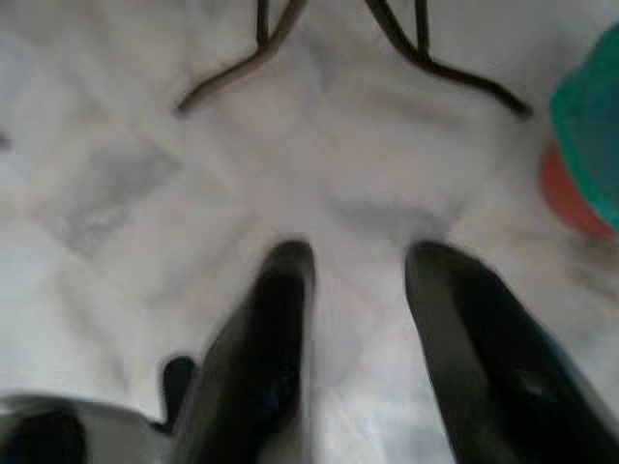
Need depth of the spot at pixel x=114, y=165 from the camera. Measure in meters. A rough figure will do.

about 0.76 meters

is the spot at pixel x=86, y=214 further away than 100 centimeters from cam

no

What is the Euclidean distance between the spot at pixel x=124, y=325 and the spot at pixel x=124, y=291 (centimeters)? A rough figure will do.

about 6 centimeters

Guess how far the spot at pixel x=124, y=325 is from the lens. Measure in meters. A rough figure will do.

about 0.67 meters

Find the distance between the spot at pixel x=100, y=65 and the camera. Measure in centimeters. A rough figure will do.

about 82 centimeters

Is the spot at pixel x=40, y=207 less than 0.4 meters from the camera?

no

